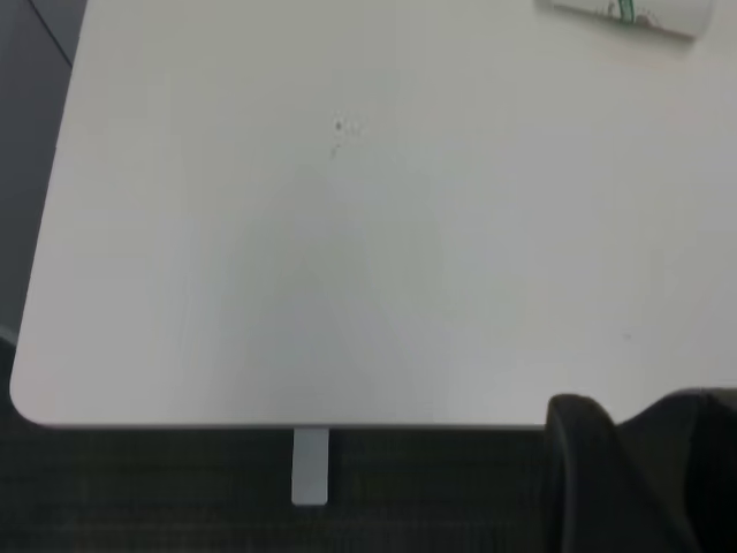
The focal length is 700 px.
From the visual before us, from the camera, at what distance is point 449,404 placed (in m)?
0.471

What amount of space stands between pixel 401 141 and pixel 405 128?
0.012 metres

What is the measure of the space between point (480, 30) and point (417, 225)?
0.185 m

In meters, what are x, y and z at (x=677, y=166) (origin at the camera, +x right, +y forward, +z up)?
(0.225, 0.531, 0.089)

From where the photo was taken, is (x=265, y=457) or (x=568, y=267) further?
(x=265, y=457)

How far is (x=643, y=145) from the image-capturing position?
53.8 centimetres

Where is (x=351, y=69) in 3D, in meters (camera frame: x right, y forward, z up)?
(-0.020, 0.573, 0.175)

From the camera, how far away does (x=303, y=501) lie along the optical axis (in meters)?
1.272

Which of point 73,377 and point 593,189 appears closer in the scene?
point 73,377

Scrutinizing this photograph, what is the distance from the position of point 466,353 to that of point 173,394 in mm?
201

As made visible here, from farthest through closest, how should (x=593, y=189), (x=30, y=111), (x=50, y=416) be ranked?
1. (x=30, y=111)
2. (x=593, y=189)
3. (x=50, y=416)

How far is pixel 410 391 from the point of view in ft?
1.557

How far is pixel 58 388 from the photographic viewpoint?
484mm

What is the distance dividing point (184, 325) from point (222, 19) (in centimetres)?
27.0

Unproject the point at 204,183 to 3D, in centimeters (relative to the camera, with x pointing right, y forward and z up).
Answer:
(-13.1, 53.9, 7.7)

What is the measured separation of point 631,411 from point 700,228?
0.485 ft

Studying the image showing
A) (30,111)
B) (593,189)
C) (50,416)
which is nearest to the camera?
(50,416)

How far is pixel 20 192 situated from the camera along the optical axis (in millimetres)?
978

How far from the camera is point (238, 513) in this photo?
4.249ft

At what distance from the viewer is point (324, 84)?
56.9 centimetres

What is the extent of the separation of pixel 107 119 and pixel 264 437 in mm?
886

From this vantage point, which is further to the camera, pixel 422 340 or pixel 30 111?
pixel 30 111

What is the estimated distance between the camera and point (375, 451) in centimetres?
132.5
